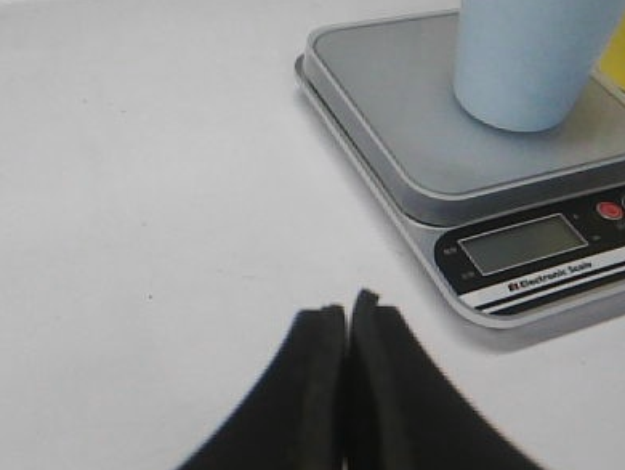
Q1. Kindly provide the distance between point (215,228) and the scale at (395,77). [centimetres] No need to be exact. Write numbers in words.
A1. Twelve centimetres

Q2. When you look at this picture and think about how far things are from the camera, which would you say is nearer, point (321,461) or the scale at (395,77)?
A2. Point (321,461)

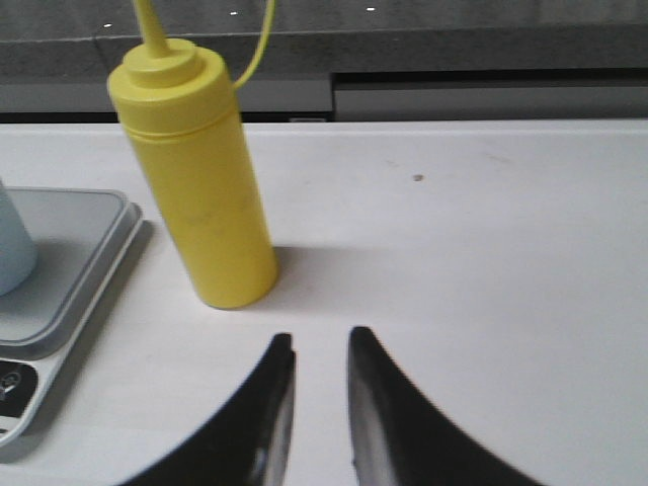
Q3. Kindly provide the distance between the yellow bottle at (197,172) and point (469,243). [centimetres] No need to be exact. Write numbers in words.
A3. Twenty-two centimetres

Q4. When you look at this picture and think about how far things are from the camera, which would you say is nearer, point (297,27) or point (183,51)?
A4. Point (183,51)

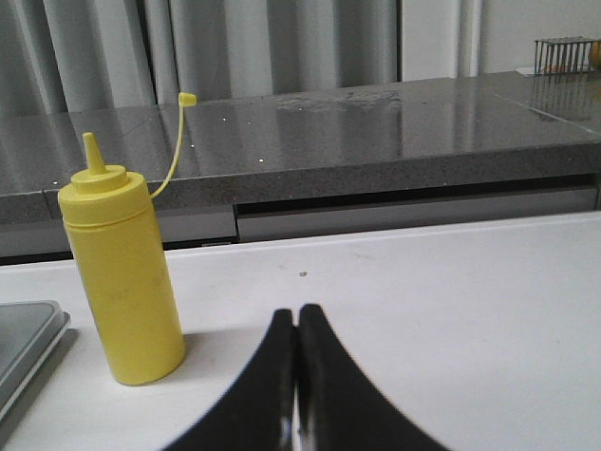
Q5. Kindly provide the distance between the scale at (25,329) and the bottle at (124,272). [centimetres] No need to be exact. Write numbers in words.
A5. Fourteen centimetres

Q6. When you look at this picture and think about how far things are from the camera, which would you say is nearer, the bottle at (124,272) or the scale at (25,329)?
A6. The bottle

